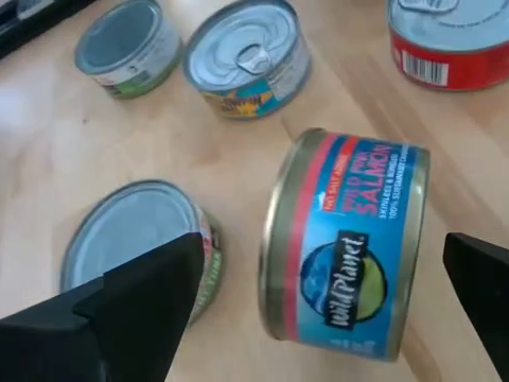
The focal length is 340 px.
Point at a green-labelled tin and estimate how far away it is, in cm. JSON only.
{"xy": [127, 51], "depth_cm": 27.2}
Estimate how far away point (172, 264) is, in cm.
8.5
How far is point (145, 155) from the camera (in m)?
0.257
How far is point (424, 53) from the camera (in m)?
0.184
